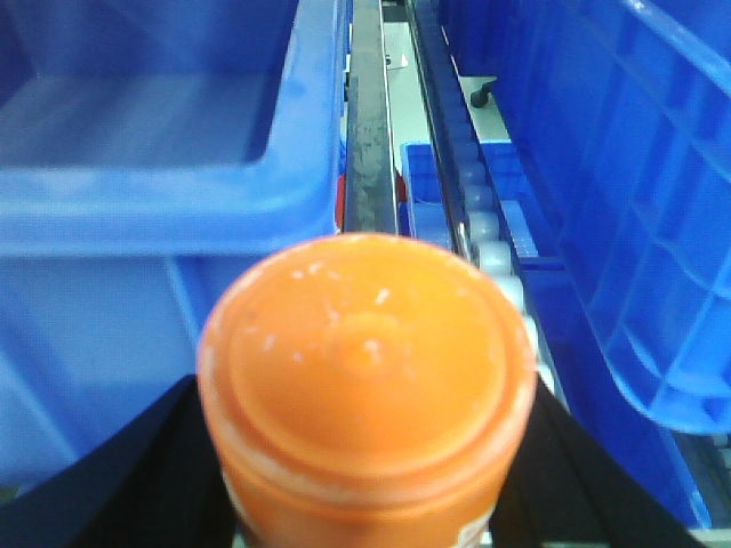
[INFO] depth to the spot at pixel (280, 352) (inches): 3.1
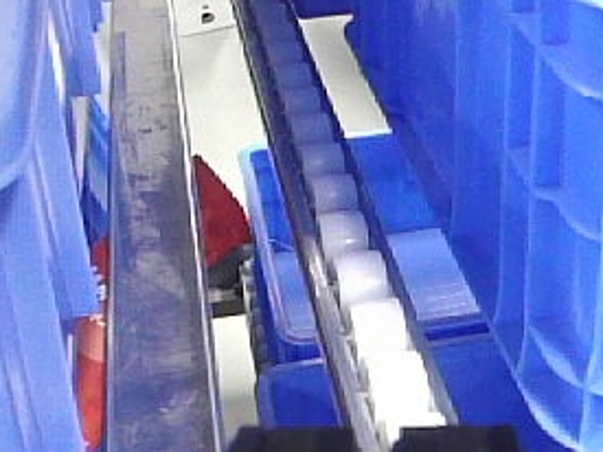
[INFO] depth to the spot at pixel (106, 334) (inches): 14.9
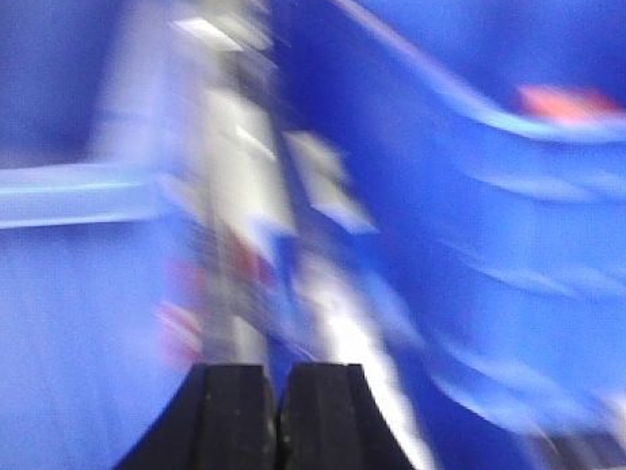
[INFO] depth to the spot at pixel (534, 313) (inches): 13.1
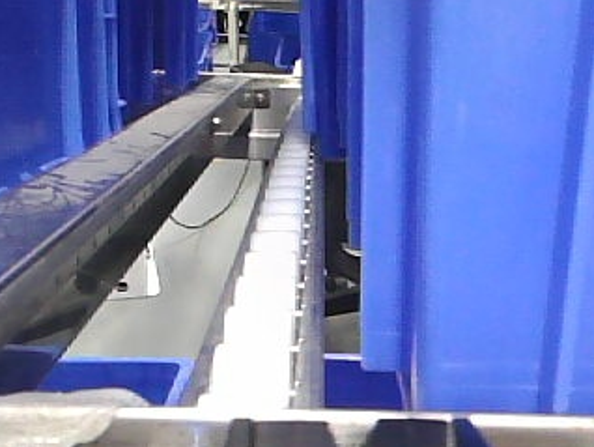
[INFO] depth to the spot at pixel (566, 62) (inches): 7.2
